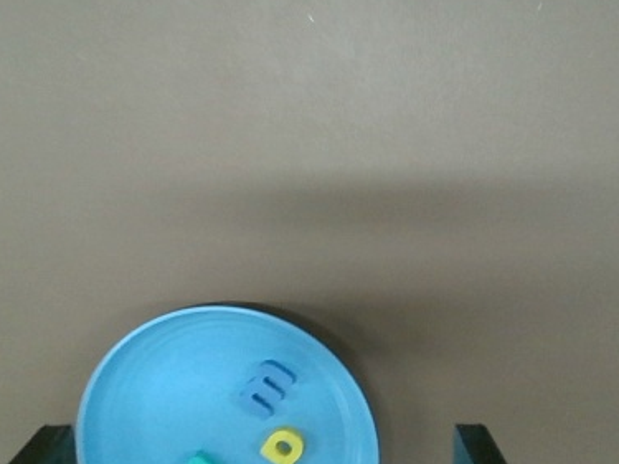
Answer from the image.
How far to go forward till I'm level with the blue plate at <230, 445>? 26 cm.
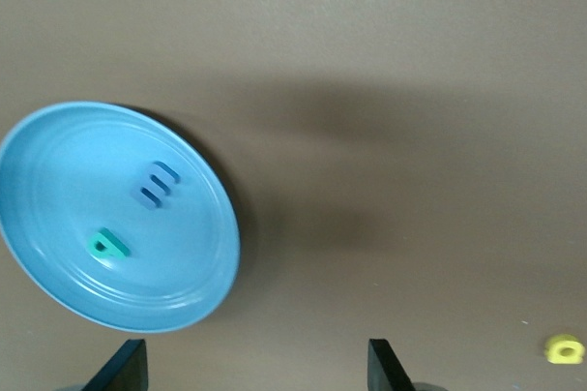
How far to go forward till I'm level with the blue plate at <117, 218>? 15 cm.
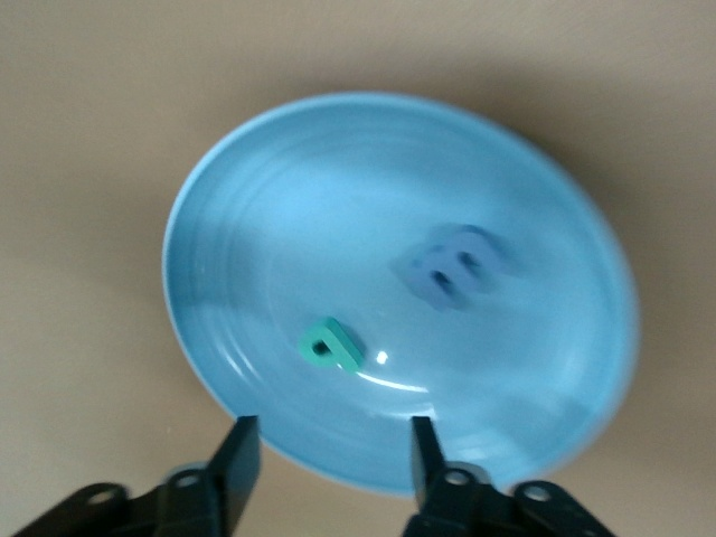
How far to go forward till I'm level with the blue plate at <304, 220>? 3 cm.
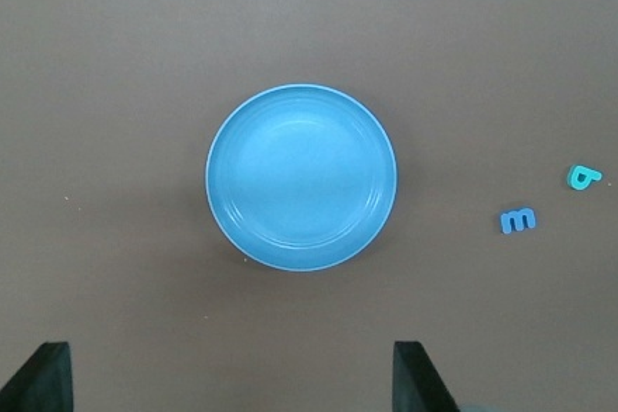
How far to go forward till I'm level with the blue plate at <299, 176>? 42 cm.
